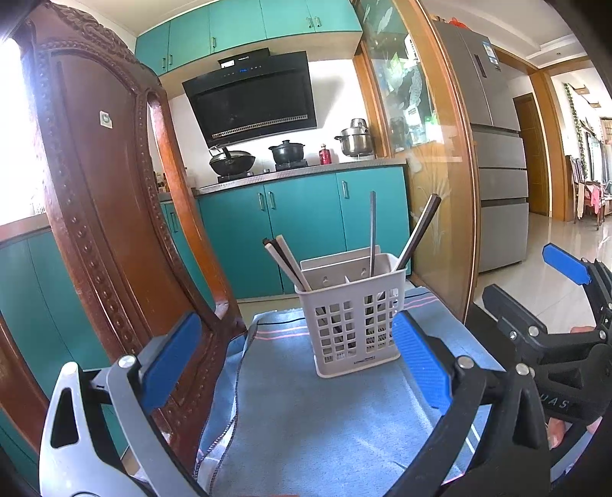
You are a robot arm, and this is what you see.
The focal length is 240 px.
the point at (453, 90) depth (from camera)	58 centimetres
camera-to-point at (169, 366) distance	8 centimetres
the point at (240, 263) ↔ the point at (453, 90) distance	144 centimetres
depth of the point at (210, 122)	152 centimetres
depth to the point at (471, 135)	63 centimetres
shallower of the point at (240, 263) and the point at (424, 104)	the point at (424, 104)
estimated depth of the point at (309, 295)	27 centimetres
